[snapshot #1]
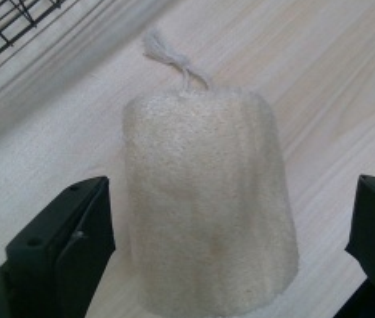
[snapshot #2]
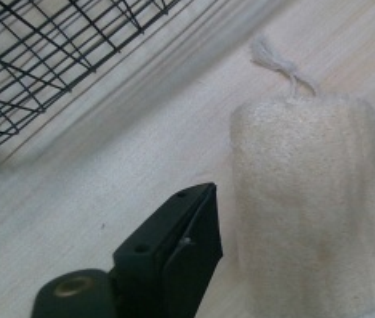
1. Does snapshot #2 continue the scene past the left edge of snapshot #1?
Yes.
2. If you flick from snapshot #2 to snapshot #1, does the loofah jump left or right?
Left.
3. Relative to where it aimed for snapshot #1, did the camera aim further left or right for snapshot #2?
Left.
